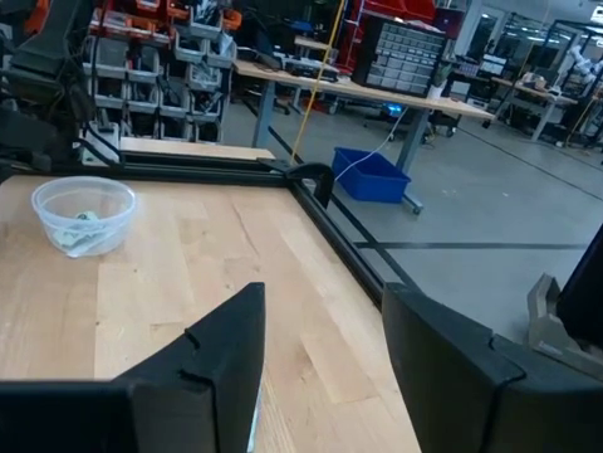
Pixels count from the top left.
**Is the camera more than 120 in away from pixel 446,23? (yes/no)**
Yes.

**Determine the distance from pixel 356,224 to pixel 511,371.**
259.7 cm.

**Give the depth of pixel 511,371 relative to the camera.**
6.2 cm.

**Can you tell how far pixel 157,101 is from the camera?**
219.4 cm.

